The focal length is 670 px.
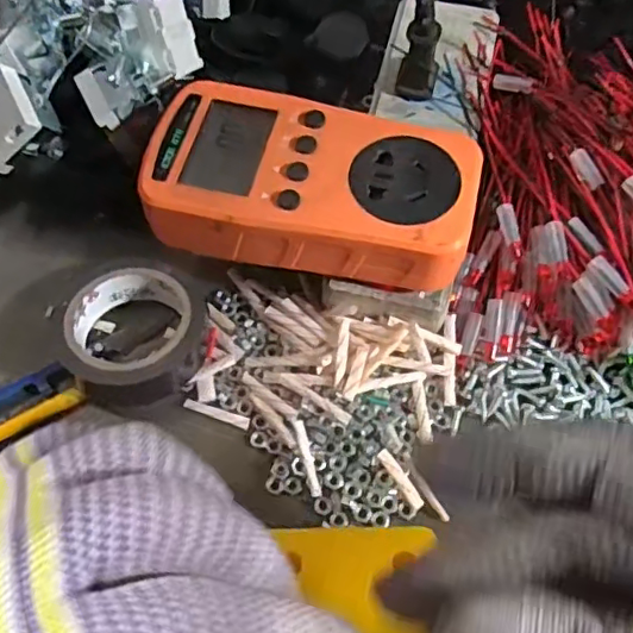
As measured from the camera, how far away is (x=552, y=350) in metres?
0.290

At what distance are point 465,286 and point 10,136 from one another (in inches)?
7.95

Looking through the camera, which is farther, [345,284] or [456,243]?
[345,284]

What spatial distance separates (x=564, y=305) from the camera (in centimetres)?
28.2

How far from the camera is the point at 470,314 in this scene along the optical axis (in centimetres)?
28.8

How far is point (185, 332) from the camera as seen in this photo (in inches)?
10.73

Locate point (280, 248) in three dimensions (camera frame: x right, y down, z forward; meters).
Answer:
(-0.014, -0.026, 0.257)

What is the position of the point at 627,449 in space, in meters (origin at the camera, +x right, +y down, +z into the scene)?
(0.070, 0.030, 0.151)

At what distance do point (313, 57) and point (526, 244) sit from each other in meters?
0.159

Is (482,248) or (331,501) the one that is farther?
(482,248)

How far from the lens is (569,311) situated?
0.281 m

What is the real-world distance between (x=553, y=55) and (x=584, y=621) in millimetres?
267

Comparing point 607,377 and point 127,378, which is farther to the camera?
point 607,377

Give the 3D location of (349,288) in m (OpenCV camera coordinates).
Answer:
(0.013, -0.011, 0.275)

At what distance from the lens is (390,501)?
0.864 ft

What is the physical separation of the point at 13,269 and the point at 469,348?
0.208 meters

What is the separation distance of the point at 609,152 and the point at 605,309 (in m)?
0.072

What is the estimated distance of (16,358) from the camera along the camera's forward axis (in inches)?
11.39

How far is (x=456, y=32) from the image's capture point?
1.107 ft

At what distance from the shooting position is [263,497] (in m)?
0.261

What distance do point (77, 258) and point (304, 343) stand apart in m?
0.113

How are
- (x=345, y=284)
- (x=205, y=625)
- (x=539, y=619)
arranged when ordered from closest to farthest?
(x=205, y=625)
(x=539, y=619)
(x=345, y=284)

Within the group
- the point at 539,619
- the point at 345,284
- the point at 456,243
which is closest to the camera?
the point at 539,619
